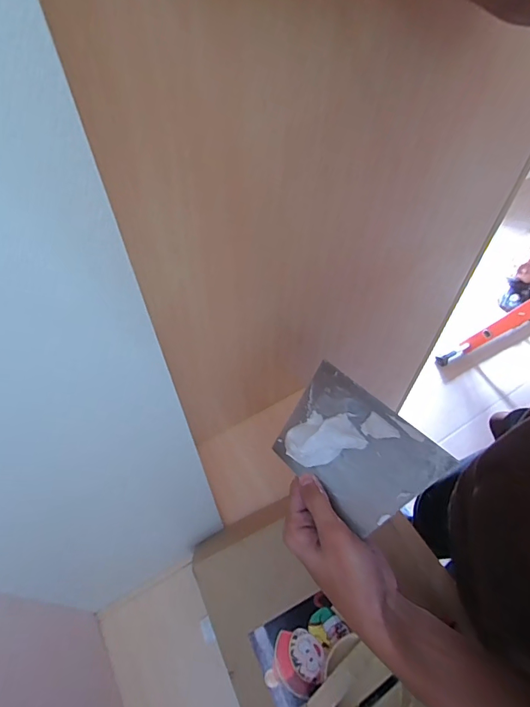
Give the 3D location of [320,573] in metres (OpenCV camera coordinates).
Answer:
(0.043, 0.173, 0.320)

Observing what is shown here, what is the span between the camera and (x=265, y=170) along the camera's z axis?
35.0 centimetres

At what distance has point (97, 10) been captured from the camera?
0.23m

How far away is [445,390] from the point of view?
1599mm

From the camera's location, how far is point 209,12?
0.25 metres

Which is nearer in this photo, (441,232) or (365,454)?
(365,454)

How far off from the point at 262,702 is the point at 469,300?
59.71 inches

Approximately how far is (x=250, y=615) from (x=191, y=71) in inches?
20.27

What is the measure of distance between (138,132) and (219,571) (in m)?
0.46

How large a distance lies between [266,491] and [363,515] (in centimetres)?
29.0

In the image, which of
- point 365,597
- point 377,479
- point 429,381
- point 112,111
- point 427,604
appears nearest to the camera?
point 112,111

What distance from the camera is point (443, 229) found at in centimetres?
56.9

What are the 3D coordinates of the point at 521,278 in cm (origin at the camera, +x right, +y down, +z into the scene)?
(89.3, -26.2, 142.4)

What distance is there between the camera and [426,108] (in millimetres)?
405

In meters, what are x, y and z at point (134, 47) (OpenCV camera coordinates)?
(-0.078, -0.185, 0.246)

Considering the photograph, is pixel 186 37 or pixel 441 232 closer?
pixel 186 37

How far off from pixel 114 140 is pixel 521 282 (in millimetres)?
1540

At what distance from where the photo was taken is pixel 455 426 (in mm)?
1511

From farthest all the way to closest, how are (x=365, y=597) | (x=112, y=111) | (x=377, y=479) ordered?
(x=377, y=479)
(x=365, y=597)
(x=112, y=111)

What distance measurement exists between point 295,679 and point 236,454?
0.954ft

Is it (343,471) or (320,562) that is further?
(343,471)

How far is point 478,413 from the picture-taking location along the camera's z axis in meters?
1.54

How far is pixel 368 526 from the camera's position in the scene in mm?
330
